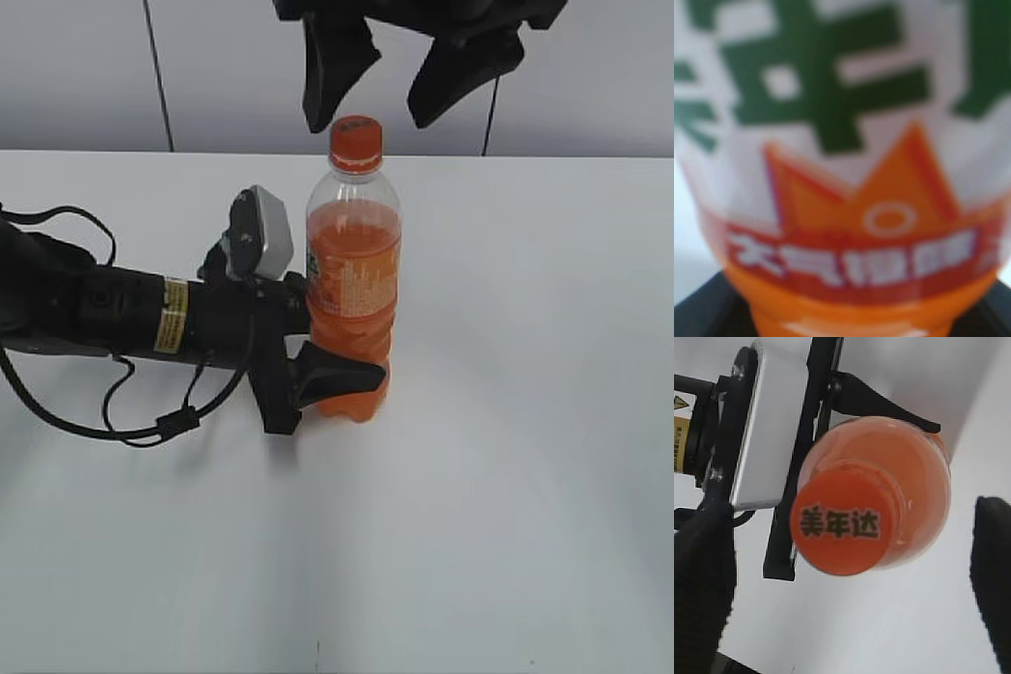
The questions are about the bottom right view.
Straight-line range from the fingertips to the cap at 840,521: 8 millimetres.
